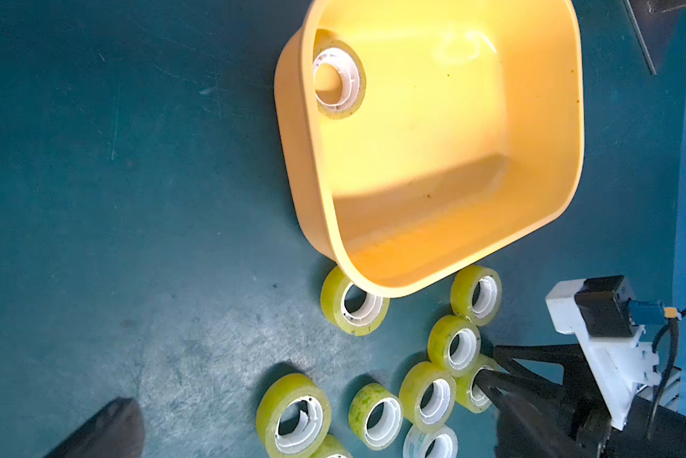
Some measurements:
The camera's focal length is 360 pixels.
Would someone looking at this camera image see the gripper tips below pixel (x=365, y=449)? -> no
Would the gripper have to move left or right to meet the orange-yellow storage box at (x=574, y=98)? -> right
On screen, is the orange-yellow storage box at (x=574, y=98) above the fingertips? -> yes
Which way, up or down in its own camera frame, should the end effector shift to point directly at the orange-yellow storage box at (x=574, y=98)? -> up
